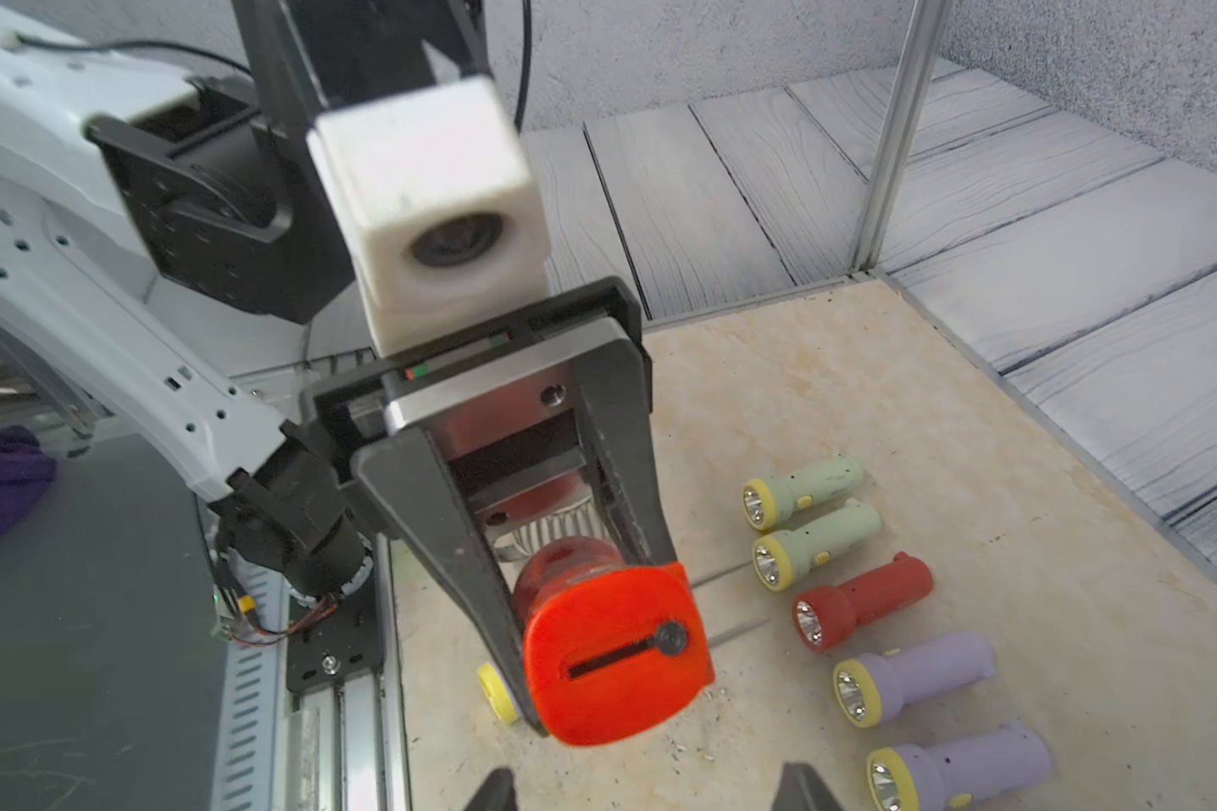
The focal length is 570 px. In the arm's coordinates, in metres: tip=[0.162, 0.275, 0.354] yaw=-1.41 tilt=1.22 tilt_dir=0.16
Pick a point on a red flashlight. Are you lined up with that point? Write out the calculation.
Red flashlight: at (830, 608)
Where the gripper would land, going straight down: below the image
Offset right in the image ≈ 0.137 m
Offset up in the image ≈ 0.203 m
Image right, in the arm's axes = (cos(yaw), sin(yaw)) = (cos(-1.41), sin(-1.41)) = (0.160, -0.987)
Image up, in the arm's axes = (-sin(yaw), cos(yaw)) = (0.987, 0.160)
Move = offset right × image right + offset up × image up = 0.137 × (0.160, -0.987) + 0.203 × (0.987, 0.160) = (0.222, -0.103) m
Goal = tip + move = (0.162, 0.275) + (0.222, -0.103) = (0.384, 0.172) m
Length of the move = √(0.222² + (-0.103)²) = 0.245 m
Lined up (within 0.02 m)? 0.245 ≥ 0.02, so no
